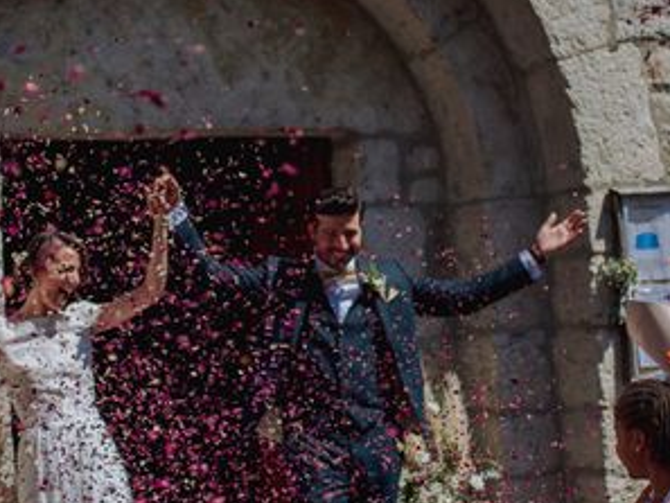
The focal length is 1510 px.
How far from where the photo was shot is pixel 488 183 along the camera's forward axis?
623 centimetres

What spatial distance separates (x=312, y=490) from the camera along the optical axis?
16.6 ft

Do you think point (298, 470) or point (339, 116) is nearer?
point (298, 470)

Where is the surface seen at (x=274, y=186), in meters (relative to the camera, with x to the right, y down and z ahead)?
(-0.26, -0.28, 6.46)

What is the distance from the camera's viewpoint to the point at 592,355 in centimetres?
600

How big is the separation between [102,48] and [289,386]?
5.14 feet

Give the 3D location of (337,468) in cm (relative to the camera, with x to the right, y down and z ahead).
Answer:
(1, 73, 513)

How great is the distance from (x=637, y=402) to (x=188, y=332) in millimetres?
2863

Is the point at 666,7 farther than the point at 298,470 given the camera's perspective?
Yes

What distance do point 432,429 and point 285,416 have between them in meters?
1.03

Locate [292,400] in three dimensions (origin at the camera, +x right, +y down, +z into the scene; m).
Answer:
(-0.15, 0.51, 5.23)

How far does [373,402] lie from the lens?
525 centimetres

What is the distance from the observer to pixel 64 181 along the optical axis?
619 centimetres

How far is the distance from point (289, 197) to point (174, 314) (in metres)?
0.70

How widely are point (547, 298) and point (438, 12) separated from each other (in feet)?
4.10

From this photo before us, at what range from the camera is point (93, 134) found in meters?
5.78

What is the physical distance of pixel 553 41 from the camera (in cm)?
596

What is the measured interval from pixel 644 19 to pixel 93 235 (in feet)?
7.90

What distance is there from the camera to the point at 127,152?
627cm

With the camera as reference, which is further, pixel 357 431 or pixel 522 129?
pixel 522 129

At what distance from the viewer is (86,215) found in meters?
6.26
